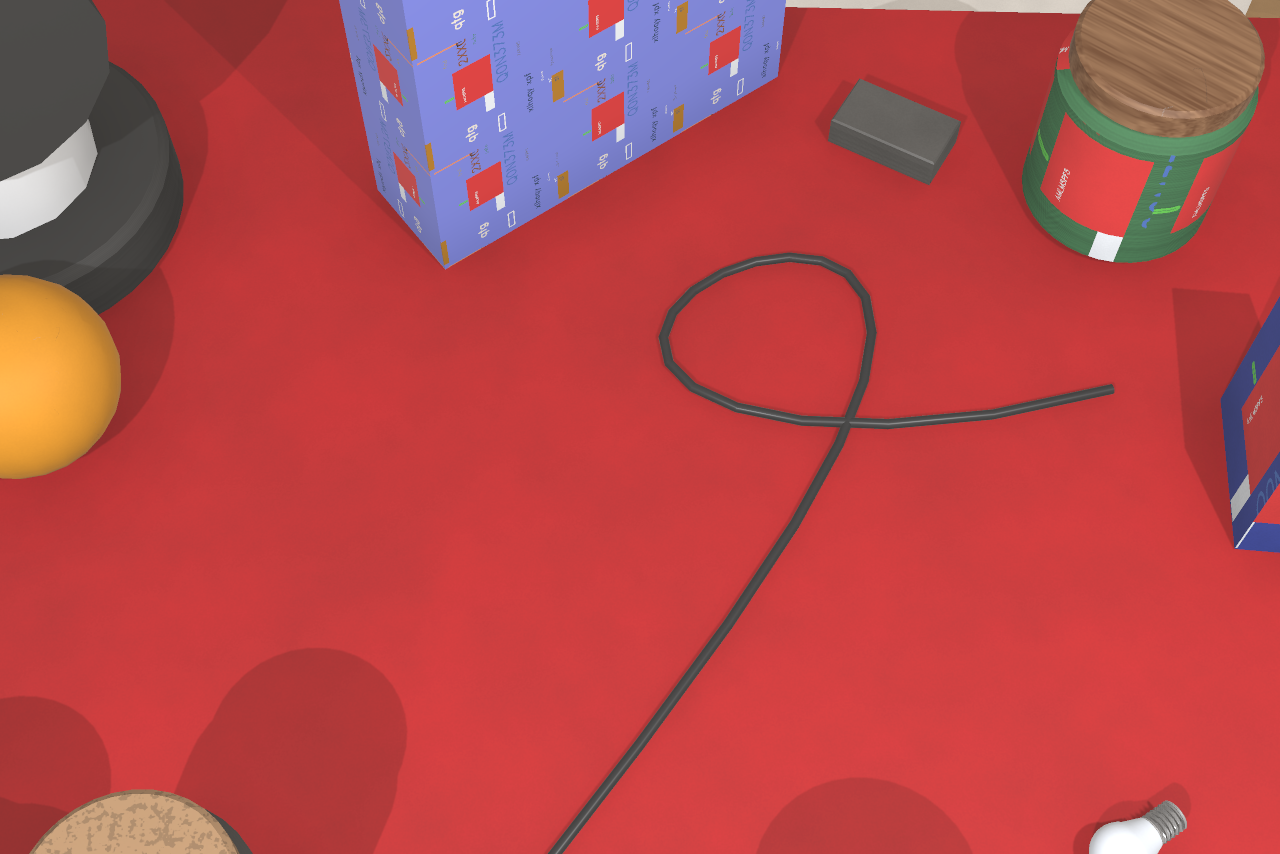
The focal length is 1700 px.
Is the block seen at (894,131) or the point at (585,813) the nearer one? Tell me briefly.
Looks like the point at (585,813).
Where along the depth axis is the point at (1124,299), counting from the camera (cm)? Tell me briefly.
About 72.0 cm.
i need the depth for the bulb seen at (1140,832)
(Unit: cm) Answer in a sentence.
That's 58.4 cm.
How far away does the jar seen at (1141,124) sit from the point where this was shot (cm)? Tell me briefly.
Close to 65.5 cm.
